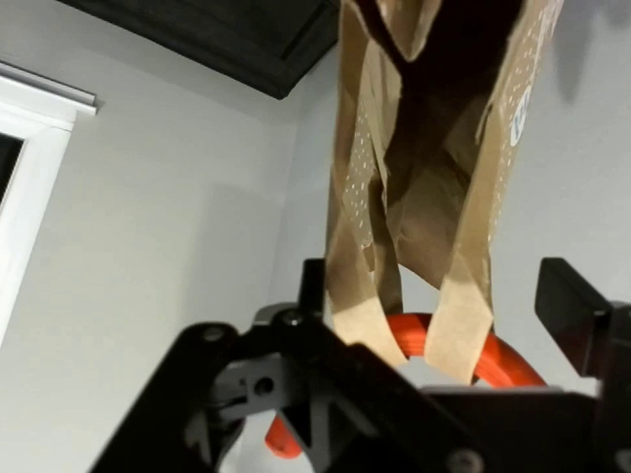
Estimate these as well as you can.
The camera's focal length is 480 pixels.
Query: Give the depth of the point at column 617, row 126 relative to the camera.
Result: Roughly 0.56 metres
Query: Give the depth of the point at column 261, row 132 relative to the camera.
Result: Roughly 1.57 metres
Query: Give the depth of the point at column 58, row 389 relative to the camera.
Result: Roughly 1.22 metres
